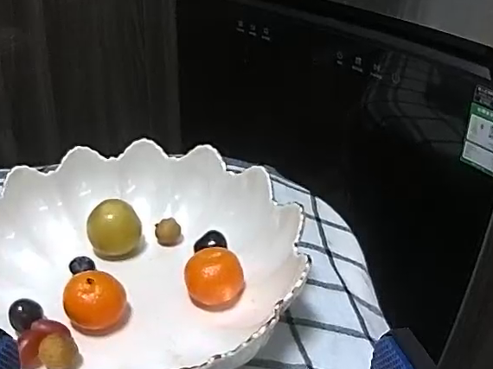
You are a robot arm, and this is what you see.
- What's the yellow-green round fruit at (112, 224)'s width? Give it in metres. Just the number.
= 0.047
- Roughly how far is the blueberry at (26, 309) from the glossy white scalloped bowl at (12, 247) in the actual scene? Give it in metres. Just the number.
= 0.093
- which of the yellow-green round fruit at (112, 224) and the blueberry at (26, 309) does the camera see from farther away
= yellow-green round fruit
